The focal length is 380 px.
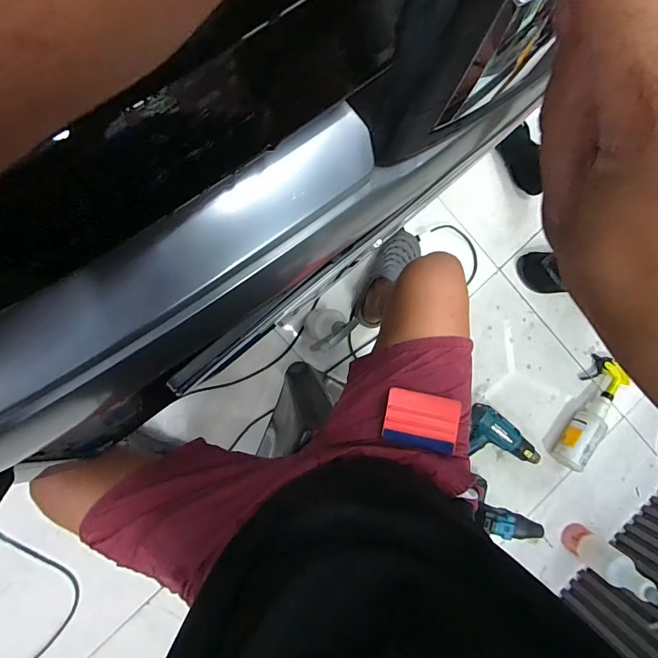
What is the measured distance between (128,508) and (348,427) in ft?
1.038

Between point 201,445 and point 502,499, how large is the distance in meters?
0.892

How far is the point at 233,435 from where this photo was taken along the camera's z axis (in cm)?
101.3

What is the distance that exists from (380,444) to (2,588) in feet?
3.869

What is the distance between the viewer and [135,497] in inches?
20.32

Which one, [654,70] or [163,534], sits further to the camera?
[163,534]

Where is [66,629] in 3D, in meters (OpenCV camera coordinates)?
(-0.700, 0.802, 1.018)

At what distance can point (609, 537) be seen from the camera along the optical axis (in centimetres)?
106.5

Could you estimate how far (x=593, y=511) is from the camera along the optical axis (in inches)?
42.28

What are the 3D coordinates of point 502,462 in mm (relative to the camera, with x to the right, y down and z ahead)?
(497, 381, 1090)

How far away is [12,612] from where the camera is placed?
1.014 meters

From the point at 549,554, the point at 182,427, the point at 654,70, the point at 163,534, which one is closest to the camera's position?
the point at 654,70

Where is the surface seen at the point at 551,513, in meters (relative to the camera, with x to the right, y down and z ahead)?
(0.642, 0.534, 1.101)

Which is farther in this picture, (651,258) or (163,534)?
(163,534)

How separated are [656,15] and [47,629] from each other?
4.955 feet

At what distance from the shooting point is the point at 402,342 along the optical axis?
561mm

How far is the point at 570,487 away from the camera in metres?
1.082

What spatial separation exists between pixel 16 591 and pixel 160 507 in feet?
3.019

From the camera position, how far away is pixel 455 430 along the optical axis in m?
0.523

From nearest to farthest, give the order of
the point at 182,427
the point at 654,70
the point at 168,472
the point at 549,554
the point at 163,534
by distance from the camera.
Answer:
the point at 654,70 → the point at 163,534 → the point at 168,472 → the point at 182,427 → the point at 549,554

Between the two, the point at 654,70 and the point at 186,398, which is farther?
the point at 186,398

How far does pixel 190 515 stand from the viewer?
1.639 feet

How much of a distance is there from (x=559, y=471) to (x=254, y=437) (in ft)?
2.840
